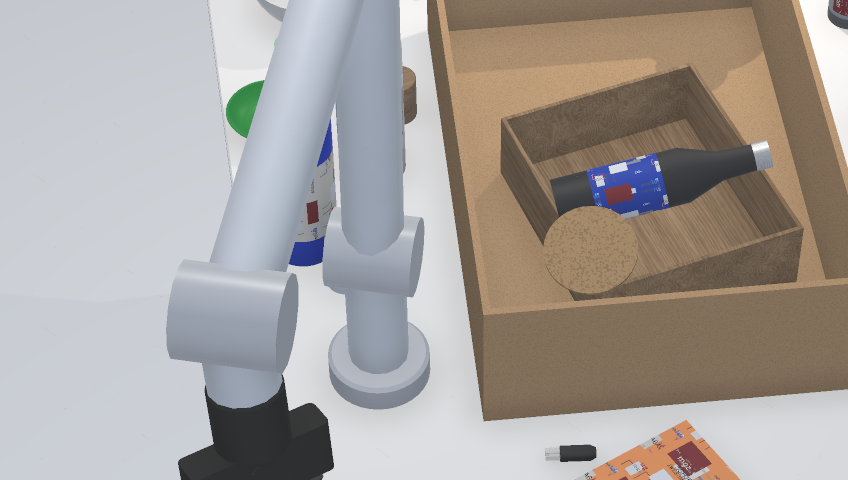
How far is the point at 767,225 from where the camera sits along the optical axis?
2.774 meters

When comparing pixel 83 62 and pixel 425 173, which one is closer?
pixel 425 173

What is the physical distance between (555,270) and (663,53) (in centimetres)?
47.9

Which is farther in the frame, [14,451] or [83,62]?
[83,62]

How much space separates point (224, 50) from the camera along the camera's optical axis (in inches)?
118.98

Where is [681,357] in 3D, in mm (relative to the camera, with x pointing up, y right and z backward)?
(-120, 264, -2590)

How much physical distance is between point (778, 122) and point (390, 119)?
691 millimetres

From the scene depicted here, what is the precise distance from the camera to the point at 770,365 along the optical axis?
2614mm

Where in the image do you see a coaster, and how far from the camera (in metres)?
(590, 250), 2.626 metres

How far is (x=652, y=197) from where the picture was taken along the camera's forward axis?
2.648 meters

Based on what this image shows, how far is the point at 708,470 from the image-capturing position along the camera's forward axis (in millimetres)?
2562

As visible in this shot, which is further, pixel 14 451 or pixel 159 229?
pixel 159 229

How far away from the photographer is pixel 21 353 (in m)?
3.775

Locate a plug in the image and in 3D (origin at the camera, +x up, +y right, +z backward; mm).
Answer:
(571, 453), at (-219, 151, -2592)

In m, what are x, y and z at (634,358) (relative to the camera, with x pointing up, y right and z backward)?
(-0.121, 0.215, -2.584)

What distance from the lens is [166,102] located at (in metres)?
4.129

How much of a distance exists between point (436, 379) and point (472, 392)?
0.138ft

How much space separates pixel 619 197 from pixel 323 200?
322mm

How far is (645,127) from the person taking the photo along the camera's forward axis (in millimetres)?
2906
